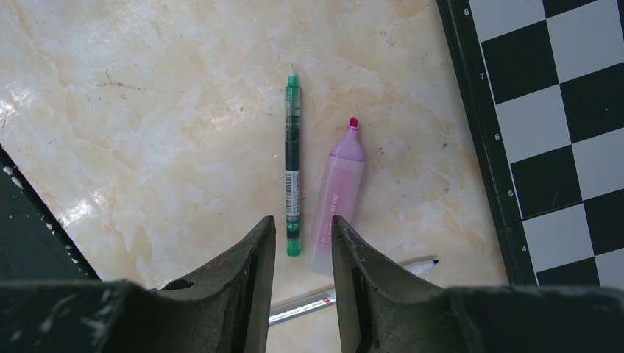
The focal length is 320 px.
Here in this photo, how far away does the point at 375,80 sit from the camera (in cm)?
19.8

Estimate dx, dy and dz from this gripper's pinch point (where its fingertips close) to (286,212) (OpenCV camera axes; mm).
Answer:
(-13, 2, 61)

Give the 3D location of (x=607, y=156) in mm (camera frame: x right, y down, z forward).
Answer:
(170, -13, 181)

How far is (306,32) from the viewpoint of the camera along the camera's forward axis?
19.4 cm

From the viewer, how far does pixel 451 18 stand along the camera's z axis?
170 mm

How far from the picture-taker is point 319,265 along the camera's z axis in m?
0.211

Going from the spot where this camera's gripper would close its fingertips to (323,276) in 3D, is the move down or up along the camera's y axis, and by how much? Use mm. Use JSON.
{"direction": "down", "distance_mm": 49}

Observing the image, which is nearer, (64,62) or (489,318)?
(489,318)

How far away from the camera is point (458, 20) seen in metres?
0.171

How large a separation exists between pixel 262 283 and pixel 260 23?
159 millimetres

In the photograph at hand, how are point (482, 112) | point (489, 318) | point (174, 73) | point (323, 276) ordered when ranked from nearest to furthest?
point (489, 318), point (482, 112), point (174, 73), point (323, 276)

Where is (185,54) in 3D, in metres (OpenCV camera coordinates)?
(-0.080, -0.078, 0.199)

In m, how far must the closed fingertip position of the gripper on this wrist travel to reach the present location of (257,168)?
0.076

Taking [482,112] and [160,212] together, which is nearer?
[482,112]

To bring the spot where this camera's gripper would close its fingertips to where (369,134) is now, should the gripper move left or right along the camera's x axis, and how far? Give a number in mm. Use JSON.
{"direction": "right", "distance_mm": 41}

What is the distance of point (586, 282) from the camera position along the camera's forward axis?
197 mm

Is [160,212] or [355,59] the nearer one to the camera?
[355,59]

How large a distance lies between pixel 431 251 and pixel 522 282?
0.056m

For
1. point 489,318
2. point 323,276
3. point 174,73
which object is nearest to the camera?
point 489,318

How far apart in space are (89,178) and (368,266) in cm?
21.5

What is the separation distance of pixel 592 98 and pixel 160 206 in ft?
0.896

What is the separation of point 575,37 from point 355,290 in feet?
0.628

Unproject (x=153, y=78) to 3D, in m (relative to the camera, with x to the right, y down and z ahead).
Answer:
(-0.102, -0.064, 0.203)

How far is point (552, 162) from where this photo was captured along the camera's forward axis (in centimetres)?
18.3

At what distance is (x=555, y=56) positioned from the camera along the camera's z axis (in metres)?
0.172

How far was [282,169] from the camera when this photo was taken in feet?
0.692

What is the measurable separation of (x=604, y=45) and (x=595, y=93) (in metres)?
0.025
